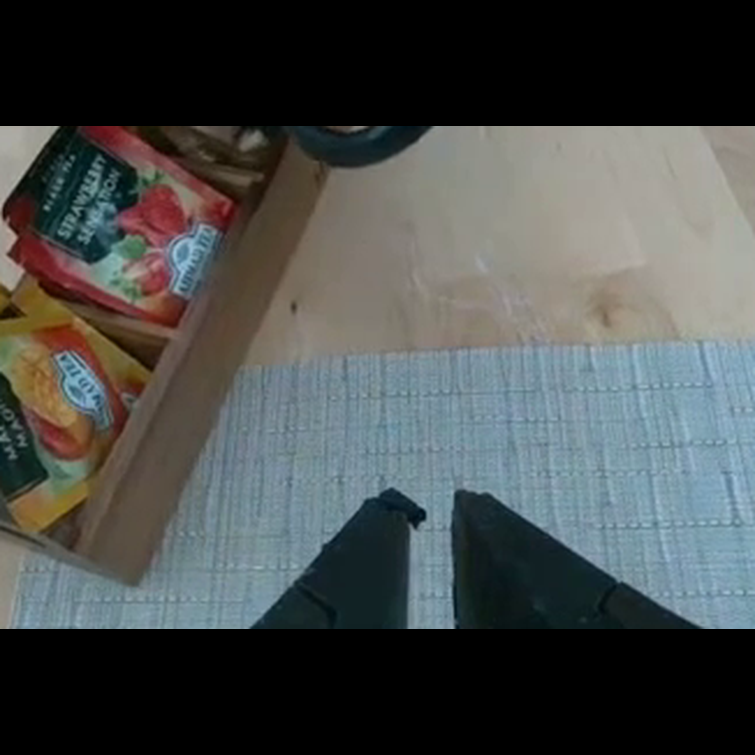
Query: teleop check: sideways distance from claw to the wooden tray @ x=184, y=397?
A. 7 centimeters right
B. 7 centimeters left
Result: B.
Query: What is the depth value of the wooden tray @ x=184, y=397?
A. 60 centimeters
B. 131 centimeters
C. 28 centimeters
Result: C.
